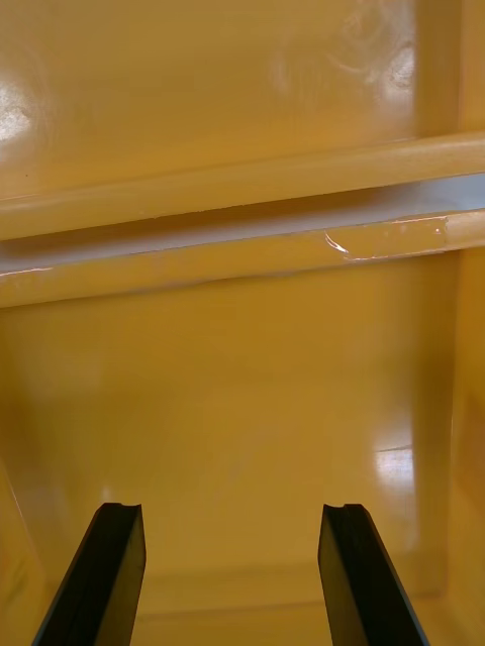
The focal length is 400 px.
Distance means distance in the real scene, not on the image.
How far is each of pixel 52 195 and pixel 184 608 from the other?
31.4 cm

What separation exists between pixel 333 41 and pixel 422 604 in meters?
0.380

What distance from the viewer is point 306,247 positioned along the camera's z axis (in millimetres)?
168

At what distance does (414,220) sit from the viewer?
16.5cm

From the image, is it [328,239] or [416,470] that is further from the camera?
[416,470]

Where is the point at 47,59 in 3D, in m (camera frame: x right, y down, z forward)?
(-0.092, -0.131, 0.196)

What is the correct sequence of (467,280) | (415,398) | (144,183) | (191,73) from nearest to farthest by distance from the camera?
(144,183), (191,73), (467,280), (415,398)

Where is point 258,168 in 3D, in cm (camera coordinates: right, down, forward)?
(0.9, -6.0, 15.3)

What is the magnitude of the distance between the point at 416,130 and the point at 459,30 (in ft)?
0.152

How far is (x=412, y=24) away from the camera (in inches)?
7.52

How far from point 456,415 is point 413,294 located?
89 millimetres

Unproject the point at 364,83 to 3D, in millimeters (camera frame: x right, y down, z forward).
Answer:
(66, -121, 199)

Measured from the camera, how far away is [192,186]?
155 mm

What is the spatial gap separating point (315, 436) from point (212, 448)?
6.8 cm

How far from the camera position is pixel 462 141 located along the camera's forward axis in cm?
15.3

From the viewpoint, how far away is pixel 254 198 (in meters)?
0.156

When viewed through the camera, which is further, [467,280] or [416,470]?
[416,470]

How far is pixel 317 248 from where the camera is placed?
16.8 cm

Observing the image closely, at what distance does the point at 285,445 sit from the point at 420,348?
105 millimetres

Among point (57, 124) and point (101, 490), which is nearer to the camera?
point (57, 124)

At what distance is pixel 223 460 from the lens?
0.872 ft

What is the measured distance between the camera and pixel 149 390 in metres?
0.250

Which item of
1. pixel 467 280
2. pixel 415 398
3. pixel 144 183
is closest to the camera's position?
pixel 144 183
